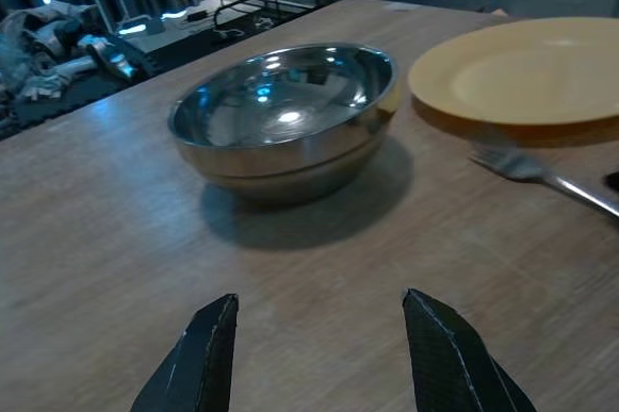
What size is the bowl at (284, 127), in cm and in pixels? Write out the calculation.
Physical span ~ 14.7 cm
Opposite edges: (183, 156), (397, 95)
Apparent span = sqrt((397 - 183)**2 + (156 - 95)**2) = 223 px
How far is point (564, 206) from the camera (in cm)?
25.7
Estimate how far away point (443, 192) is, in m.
0.290
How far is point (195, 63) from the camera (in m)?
0.656
